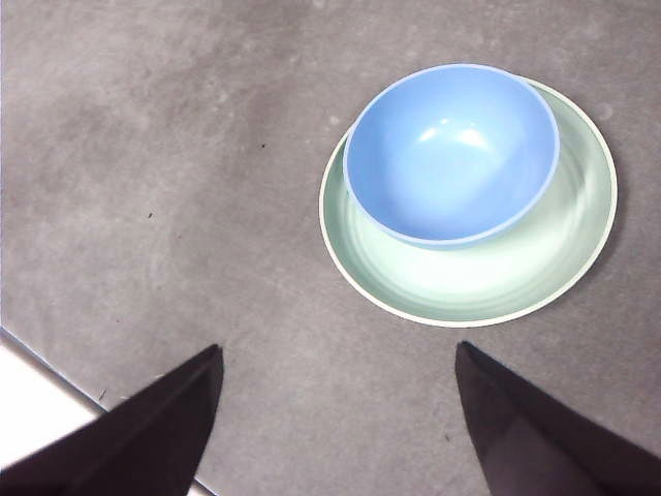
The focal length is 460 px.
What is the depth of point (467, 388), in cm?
11.1
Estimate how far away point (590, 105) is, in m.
0.352
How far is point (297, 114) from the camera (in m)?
0.423
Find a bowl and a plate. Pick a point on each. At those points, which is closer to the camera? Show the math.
Bowl: at (450, 155), depth ≈ 36.4 cm
Plate: at (495, 273), depth ≈ 31.8 cm
Comparison: 31.8 < 36.4
Closer: plate
